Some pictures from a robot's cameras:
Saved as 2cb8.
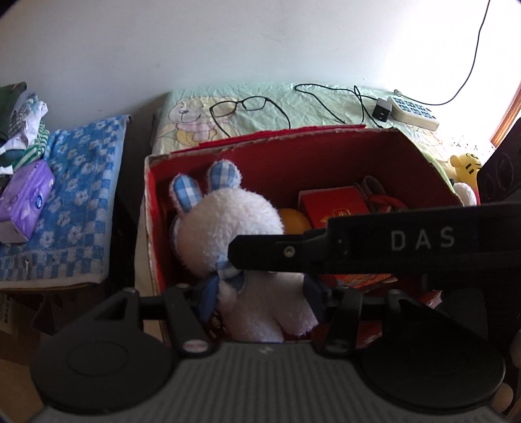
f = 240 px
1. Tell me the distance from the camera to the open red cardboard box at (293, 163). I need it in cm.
Around 25.2 cm
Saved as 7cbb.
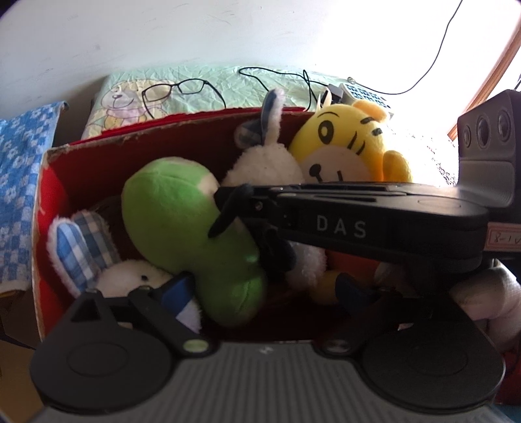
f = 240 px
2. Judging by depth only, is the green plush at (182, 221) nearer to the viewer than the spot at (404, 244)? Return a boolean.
False
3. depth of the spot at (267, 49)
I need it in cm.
Around 52.0 cm
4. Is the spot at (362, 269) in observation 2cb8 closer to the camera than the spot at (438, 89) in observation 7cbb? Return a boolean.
True
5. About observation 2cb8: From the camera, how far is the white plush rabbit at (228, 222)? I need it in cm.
Around 14.1 cm
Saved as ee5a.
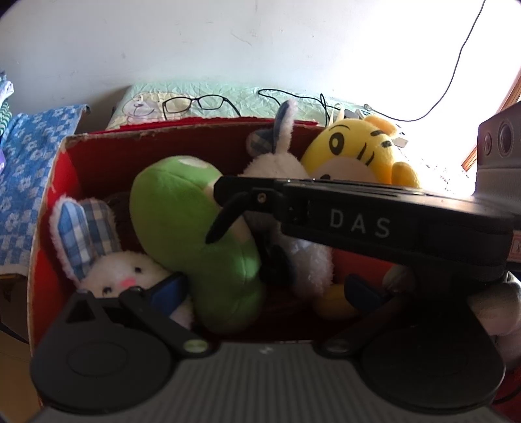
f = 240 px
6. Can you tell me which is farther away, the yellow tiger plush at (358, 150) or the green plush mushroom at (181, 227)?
The yellow tiger plush
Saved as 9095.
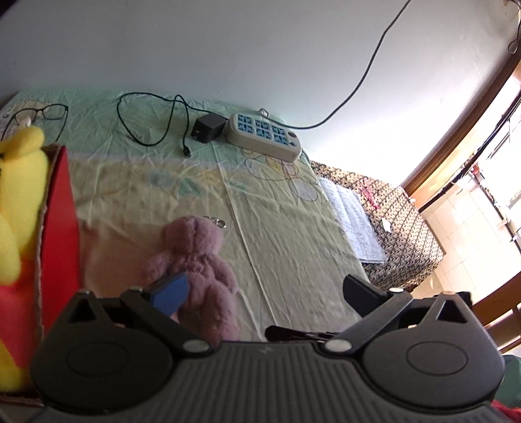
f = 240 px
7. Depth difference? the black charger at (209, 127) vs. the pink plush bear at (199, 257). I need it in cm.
Around 18.0 cm
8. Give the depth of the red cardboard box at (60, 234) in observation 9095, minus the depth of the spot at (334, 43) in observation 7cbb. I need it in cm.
-41.0 cm
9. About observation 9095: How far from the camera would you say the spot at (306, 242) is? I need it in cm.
Around 38.8 cm
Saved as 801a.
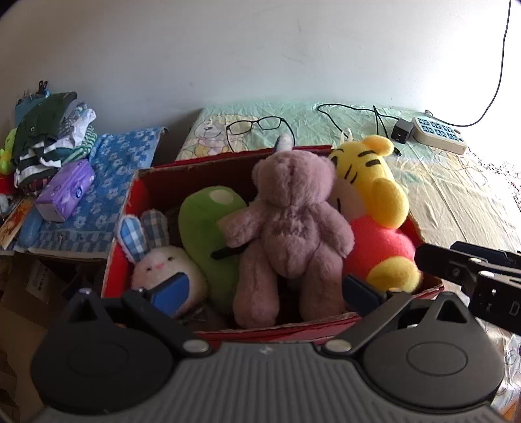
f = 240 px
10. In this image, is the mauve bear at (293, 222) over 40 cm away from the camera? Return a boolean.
False
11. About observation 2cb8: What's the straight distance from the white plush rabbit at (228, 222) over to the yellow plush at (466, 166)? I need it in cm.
Around 51.1 cm
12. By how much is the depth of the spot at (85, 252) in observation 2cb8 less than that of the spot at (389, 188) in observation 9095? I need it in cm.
80.4 cm
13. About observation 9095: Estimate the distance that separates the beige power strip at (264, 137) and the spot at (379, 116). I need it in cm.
Around 53.8 cm
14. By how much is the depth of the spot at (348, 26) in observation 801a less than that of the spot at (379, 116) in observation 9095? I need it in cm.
31.8 cm
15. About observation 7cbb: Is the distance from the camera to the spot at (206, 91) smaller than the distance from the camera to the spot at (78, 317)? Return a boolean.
False
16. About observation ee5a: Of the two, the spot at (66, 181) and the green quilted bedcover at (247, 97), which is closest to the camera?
The spot at (66, 181)
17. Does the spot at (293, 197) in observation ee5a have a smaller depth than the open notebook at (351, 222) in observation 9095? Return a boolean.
True
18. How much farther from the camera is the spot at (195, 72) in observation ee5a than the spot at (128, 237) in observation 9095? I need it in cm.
24.6 cm
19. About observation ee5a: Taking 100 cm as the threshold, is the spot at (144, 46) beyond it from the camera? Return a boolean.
False
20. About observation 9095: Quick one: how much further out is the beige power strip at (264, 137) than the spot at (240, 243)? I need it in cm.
Around 15.3 cm
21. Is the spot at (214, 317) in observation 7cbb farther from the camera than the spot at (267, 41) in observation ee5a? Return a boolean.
False
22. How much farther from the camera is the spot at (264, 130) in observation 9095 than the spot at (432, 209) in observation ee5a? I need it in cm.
44.8 cm
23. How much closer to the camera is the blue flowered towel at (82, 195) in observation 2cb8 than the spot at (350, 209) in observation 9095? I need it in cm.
41.7 cm
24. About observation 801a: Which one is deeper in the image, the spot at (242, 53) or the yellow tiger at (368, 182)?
The spot at (242, 53)
